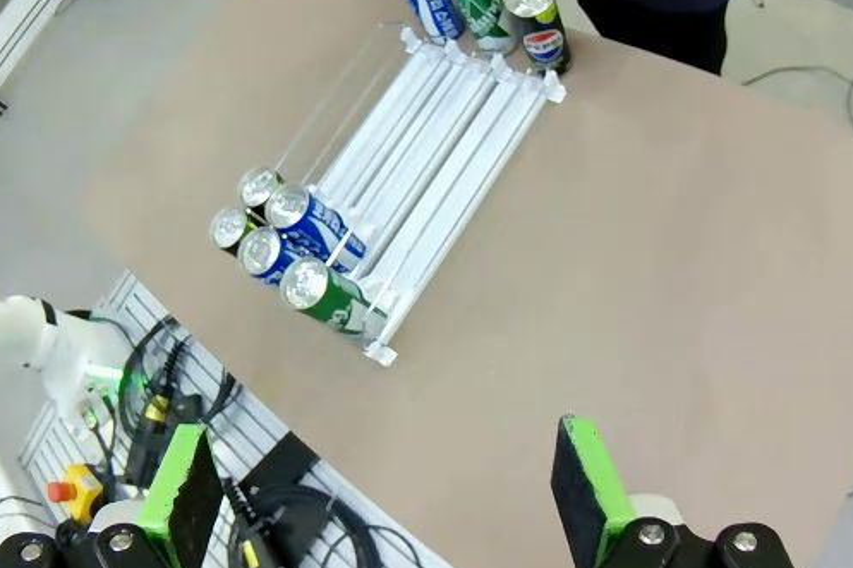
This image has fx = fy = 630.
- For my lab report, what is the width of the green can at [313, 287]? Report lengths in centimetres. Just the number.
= 4.7
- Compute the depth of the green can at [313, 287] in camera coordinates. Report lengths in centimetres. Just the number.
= 57.2
